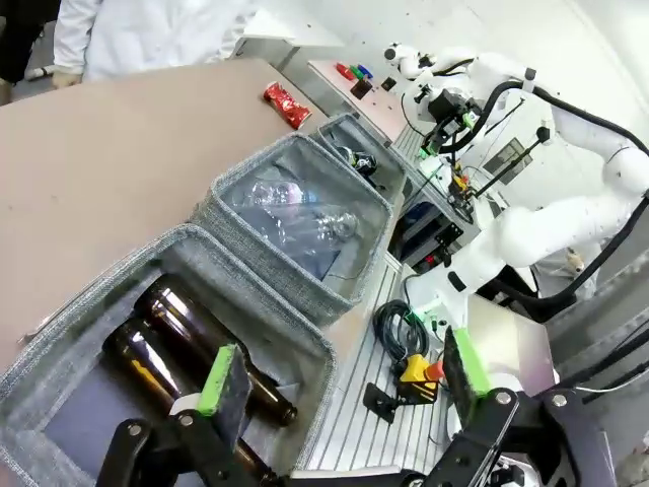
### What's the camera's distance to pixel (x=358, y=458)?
0.567 m

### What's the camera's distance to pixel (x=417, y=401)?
0.724 m

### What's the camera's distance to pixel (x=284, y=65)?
2.808 m

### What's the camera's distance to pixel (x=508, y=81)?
0.710 m

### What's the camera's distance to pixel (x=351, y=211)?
0.661 m

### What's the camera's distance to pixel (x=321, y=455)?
0.529 m

